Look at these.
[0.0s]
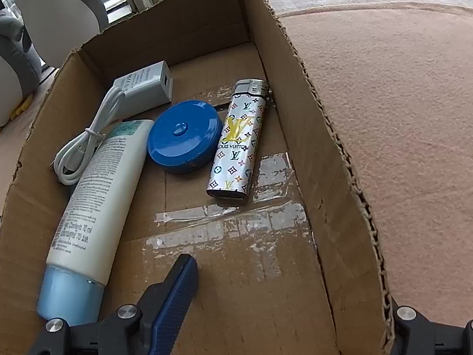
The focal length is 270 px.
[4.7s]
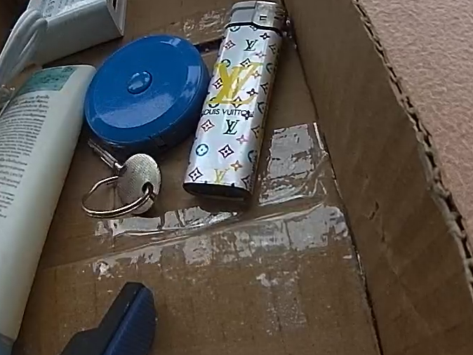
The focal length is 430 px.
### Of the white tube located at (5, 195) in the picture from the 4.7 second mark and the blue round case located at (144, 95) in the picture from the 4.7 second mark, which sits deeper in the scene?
The blue round case.

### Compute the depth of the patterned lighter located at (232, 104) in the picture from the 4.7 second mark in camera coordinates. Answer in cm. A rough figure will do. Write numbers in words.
Fifteen centimetres.

